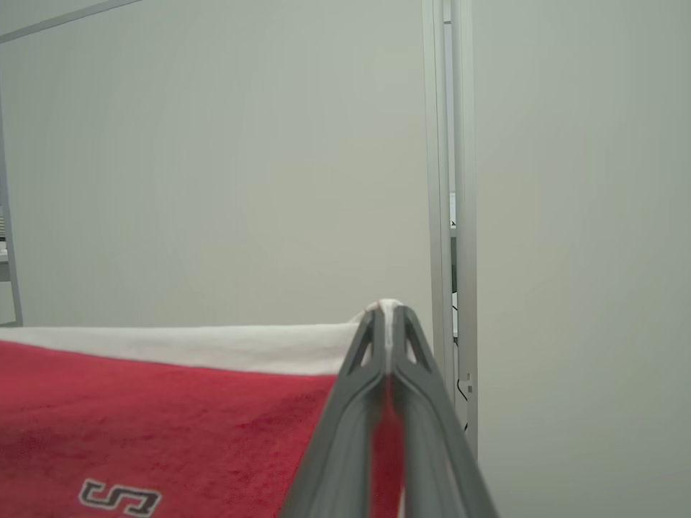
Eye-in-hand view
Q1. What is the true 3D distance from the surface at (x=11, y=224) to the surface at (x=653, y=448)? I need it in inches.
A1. ~54.6 in

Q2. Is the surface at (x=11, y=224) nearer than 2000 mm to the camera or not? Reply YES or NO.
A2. YES

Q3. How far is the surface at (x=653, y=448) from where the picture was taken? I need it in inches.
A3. ~18.9 in

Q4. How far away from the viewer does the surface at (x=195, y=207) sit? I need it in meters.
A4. ~0.740 m

